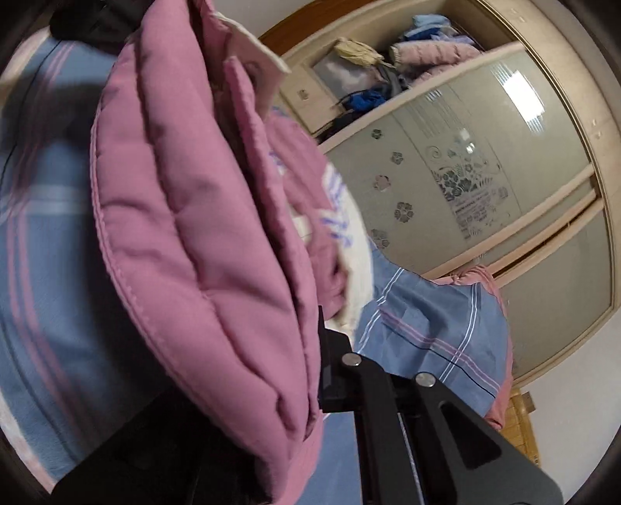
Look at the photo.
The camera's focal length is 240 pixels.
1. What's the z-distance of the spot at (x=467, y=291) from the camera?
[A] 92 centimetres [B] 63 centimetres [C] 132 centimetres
B
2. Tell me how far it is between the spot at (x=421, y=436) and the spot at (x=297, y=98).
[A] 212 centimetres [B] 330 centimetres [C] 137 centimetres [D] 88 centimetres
C
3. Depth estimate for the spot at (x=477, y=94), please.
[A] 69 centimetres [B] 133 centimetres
A
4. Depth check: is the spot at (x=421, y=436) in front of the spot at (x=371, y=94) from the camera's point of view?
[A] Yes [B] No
A
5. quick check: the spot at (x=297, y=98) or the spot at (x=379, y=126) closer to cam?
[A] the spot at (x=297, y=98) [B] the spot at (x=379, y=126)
B
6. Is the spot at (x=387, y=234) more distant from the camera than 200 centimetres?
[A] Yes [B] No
B
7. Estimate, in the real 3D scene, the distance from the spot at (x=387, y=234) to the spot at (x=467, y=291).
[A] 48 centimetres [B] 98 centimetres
A
